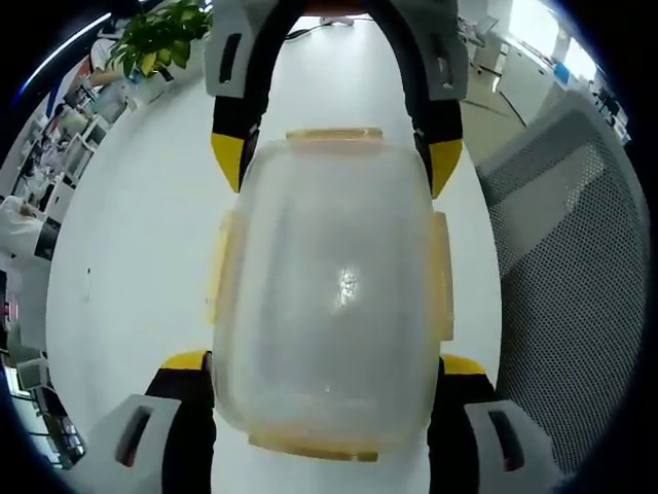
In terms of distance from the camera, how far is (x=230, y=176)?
118 millimetres

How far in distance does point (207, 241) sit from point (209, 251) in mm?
12

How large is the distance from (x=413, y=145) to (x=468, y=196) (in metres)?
0.081

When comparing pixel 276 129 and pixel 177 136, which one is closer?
pixel 276 129

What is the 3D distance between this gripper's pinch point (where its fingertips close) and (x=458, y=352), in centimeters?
11.3

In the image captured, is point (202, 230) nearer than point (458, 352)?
No

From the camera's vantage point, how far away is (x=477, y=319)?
0.477 feet

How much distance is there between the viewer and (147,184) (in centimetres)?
24.8

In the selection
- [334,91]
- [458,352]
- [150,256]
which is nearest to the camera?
[458,352]

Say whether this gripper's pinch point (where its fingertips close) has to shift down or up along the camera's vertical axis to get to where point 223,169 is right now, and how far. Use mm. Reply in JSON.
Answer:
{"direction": "up", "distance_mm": 102}

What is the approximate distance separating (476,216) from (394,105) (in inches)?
7.11

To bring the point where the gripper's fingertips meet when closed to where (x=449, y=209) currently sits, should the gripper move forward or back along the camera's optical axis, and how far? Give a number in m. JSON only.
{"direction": "forward", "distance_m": 0.054}

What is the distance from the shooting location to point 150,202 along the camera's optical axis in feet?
0.762

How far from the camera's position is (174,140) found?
27.4cm

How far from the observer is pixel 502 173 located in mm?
162

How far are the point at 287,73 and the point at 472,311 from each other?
450 millimetres

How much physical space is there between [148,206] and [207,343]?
221 mm

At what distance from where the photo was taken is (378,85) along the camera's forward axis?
25.1 centimetres

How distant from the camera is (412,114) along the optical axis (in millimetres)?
85

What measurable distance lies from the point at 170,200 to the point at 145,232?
0.057m

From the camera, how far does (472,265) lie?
160 mm

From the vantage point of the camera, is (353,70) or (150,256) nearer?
(150,256)

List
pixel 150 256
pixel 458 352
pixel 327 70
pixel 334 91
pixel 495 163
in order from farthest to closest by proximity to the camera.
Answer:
pixel 327 70
pixel 334 91
pixel 150 256
pixel 495 163
pixel 458 352

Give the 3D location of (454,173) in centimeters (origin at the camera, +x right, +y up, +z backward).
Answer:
(13.6, 8.6, -19.0)

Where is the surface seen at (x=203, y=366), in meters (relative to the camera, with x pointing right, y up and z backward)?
(-0.055, -0.050, -0.077)

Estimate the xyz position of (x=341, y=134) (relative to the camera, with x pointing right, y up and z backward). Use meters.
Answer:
(0.011, 0.085, -0.138)

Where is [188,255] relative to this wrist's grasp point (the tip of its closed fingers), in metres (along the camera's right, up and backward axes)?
(-0.140, 0.049, -0.070)
